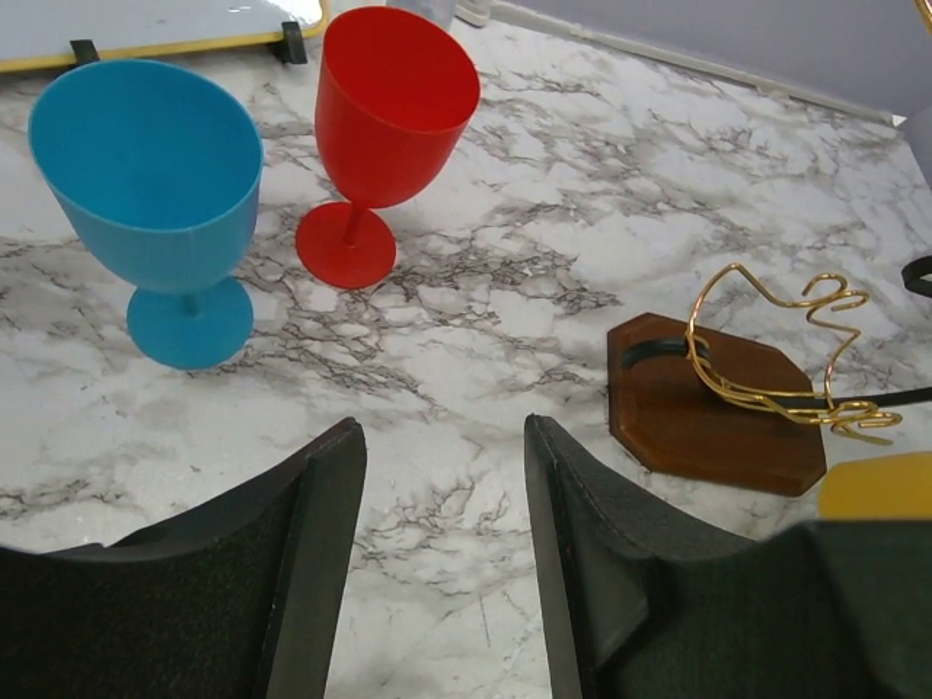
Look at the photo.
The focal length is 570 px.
Q: Wedging a spacer between the red plastic goblet @ (399, 83) and the blue plastic goblet @ (147, 152), should it be placed just right or left of the red plastic goblet @ (399, 83) in the image?
A: left
Q: If a person has spotted the blue plastic goblet @ (147, 152), is looking leftward in the picture the right advice for finding the red plastic goblet @ (399, 83)?
A: no
